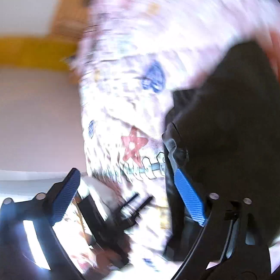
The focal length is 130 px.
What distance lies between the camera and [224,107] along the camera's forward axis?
0.245 metres

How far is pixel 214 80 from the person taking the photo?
25.8 centimetres

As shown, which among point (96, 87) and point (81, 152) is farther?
point (81, 152)

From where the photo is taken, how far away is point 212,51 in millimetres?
247

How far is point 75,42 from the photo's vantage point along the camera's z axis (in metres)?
1.207

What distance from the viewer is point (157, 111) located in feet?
1.342

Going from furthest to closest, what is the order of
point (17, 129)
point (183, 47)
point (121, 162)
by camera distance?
point (17, 129)
point (121, 162)
point (183, 47)

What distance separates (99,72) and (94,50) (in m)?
0.324

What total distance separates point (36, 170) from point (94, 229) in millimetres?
1506

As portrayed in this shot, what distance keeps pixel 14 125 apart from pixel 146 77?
174.9 cm

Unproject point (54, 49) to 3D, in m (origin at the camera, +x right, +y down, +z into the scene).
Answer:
(-1.120, -1.213, 1.176)

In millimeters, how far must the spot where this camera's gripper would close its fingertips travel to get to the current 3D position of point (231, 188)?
259

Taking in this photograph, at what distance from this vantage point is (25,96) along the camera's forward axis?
4.107ft

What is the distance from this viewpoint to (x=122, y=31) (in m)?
0.547

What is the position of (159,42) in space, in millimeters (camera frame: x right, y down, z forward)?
(79, -341, 372)

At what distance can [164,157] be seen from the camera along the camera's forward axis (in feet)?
1.289

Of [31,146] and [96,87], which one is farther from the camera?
[31,146]

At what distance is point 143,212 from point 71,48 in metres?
1.937

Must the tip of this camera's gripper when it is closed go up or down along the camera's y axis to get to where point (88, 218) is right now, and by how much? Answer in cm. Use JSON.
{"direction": "down", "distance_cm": 15.9}

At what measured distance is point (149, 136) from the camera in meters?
0.438

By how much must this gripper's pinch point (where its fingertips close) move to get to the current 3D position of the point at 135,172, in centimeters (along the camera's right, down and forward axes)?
(-0.4, 9.5, 35.9)

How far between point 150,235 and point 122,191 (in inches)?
9.39

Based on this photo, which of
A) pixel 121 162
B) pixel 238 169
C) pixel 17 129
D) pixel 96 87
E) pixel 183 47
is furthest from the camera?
pixel 17 129

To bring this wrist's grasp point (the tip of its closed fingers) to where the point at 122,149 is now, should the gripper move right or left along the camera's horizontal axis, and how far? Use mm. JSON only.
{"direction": "left", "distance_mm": 65}

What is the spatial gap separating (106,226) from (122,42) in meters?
0.764

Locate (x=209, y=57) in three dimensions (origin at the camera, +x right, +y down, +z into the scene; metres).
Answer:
(0.187, -0.210, 0.260)

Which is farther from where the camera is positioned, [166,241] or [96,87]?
[96,87]
